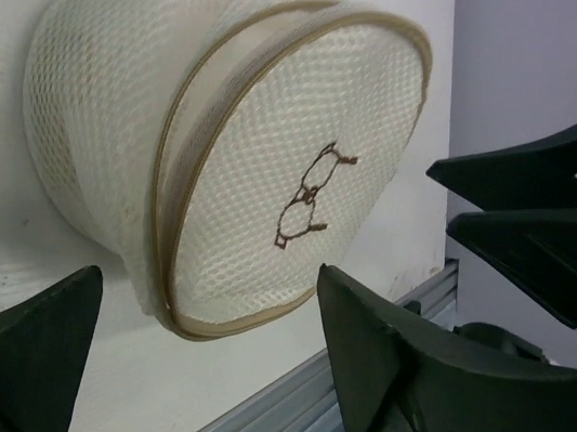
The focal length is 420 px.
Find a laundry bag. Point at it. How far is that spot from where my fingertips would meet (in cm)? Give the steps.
Where the fingertips would meet: at (215, 274), depth ≈ 14.8 cm
Laundry bag: at (243, 158), depth ≈ 14.9 cm
Forward = object depth − fingertip depth = 14.9 − 14.8 = 0.1 cm
Right of the fingertips ≈ 1.0 cm
Down from the fingertips ≈ -4.1 cm
Distance = √(forward² + right² + down²) = √(0.1² + 1.0² + (-4.1)²) = 4.2 cm
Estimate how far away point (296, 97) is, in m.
0.150
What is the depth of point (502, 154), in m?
0.277
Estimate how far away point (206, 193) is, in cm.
14.6
